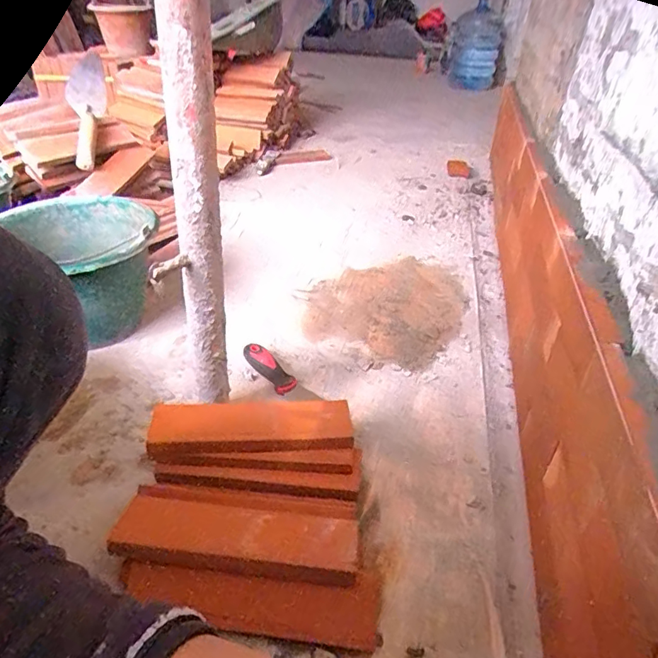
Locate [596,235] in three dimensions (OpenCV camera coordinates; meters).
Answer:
(0.319, -0.112, 0.583)

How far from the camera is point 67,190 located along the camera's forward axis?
3.589ft

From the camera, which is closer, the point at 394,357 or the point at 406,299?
the point at 394,357

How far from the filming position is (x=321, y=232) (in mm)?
1262

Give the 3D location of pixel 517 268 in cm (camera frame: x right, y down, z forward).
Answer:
(39.5, -12.7, 102.4)

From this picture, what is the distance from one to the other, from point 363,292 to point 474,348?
260 millimetres

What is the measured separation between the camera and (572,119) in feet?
2.561

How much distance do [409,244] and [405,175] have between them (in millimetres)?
508

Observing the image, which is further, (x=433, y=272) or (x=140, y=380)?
(x=433, y=272)

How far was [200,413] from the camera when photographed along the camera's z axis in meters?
0.582

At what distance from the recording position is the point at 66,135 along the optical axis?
109.5cm

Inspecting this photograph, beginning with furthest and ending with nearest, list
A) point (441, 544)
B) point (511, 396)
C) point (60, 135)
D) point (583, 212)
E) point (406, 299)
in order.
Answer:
point (60, 135), point (406, 299), point (511, 396), point (583, 212), point (441, 544)

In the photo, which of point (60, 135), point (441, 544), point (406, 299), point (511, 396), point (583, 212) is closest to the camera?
point (441, 544)

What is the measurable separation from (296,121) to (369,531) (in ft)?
6.017

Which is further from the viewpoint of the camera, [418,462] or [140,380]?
[140,380]

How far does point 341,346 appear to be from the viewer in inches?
32.21

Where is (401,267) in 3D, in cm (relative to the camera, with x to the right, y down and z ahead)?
(15.7, -13.3, 106.0)

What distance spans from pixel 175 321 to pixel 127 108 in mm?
1194

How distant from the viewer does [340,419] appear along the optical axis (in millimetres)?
580

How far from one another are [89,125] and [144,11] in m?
1.074

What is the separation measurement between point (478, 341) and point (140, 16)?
6.093 ft

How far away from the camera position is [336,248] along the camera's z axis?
1145mm

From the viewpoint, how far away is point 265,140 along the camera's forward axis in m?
1.701
